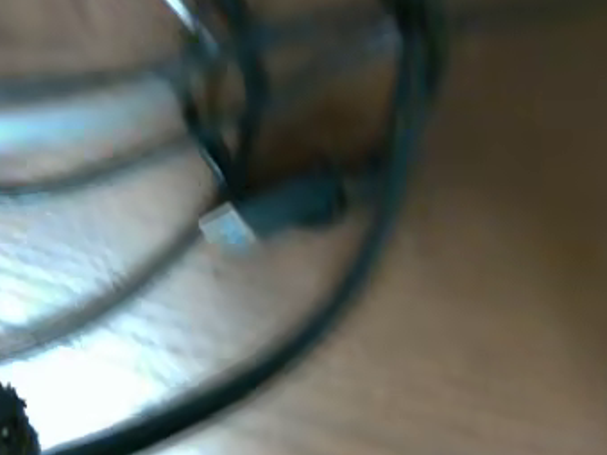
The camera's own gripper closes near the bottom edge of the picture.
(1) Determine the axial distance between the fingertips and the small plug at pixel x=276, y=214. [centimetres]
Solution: 8.8 cm
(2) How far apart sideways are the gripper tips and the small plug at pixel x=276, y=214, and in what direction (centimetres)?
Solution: 1.0 cm left
